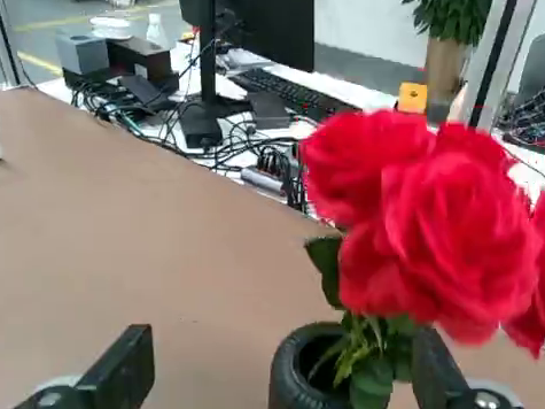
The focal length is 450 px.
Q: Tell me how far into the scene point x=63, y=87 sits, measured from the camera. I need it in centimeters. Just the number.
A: 124.9
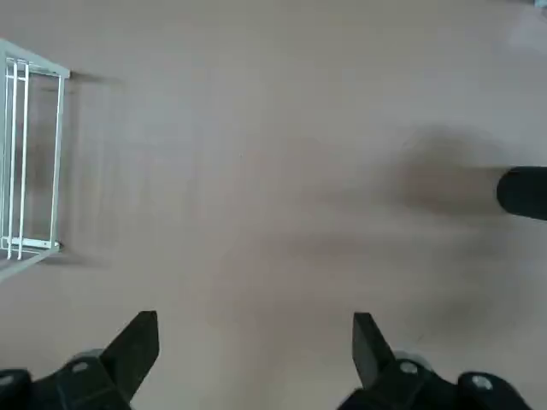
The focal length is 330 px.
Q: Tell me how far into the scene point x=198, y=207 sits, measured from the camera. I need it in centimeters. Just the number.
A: 60.2
